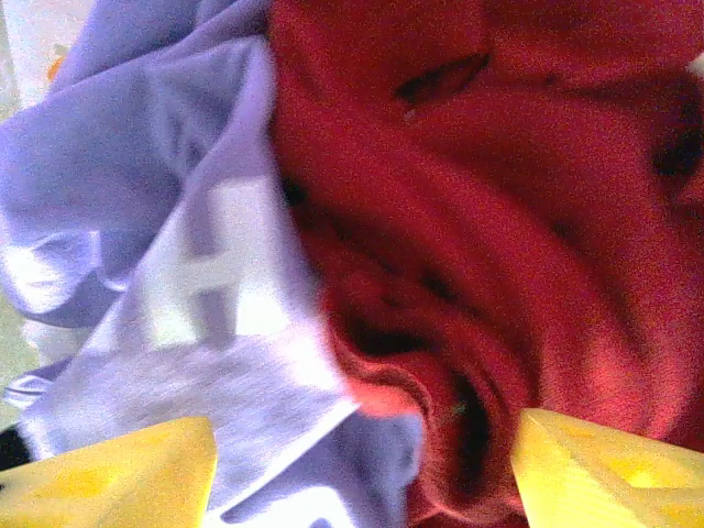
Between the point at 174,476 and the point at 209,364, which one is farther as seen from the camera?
the point at 209,364

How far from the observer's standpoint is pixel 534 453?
8.3cm

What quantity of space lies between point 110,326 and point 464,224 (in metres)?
0.110

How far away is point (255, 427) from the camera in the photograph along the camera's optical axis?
128 millimetres

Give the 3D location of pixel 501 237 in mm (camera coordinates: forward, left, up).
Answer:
(126, -43, 8)

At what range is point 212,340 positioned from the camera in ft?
0.408

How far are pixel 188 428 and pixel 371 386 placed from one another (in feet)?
0.177

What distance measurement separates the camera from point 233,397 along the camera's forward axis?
127 millimetres

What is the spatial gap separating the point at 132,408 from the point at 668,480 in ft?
0.437

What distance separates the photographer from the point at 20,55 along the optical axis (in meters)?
0.355

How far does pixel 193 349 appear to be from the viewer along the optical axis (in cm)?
12.5

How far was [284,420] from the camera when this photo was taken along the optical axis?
0.419 feet

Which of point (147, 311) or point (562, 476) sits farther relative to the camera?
point (147, 311)

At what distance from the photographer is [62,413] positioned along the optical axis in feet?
0.439

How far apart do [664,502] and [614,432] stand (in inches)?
0.79

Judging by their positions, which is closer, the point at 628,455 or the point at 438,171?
the point at 628,455

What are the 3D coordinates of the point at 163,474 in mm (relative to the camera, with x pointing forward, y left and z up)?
(71, 32, -35)

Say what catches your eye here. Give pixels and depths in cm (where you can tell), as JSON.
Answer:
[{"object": "white-lettered lavender tee", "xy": [187, 275]}, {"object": "red tee", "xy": [495, 220], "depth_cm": 12.6}]
